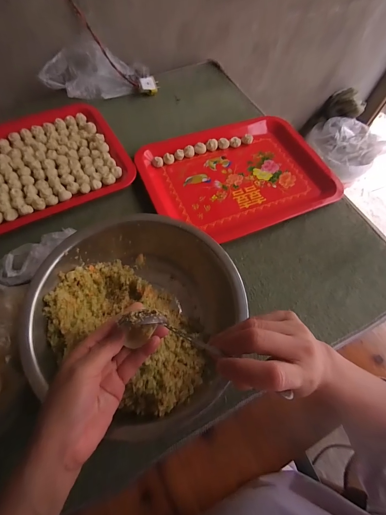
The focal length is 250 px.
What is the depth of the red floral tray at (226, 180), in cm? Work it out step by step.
Edges: (153, 206), (314, 152)
True span ≈ 35.6 cm
Span in pixels = sqrt((314 - 153)^2 + (206 - 152)^2) = 170 px
Depth = focal length * true span / span in pixels = 250 * 35.6 / 170 = 52.4 cm
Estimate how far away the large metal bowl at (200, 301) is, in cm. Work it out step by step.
Edges: (21, 317), (248, 317)
True span ≈ 32.5 cm
Span in pixels = 248 - 21 = 227 px
Depth = focal length * true span / span in pixels = 250 * 32.5 / 227 = 35.8 cm
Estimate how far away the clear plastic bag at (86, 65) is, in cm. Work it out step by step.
Edges: (56, 54), (131, 93)
True span ≈ 19.6 cm
Span in pixels = sqrt((131 - 56)^2 + (93 - 54)^2) = 85 px
Depth = focal length * true span / span in pixels = 250 * 19.6 / 85 = 57.6 cm
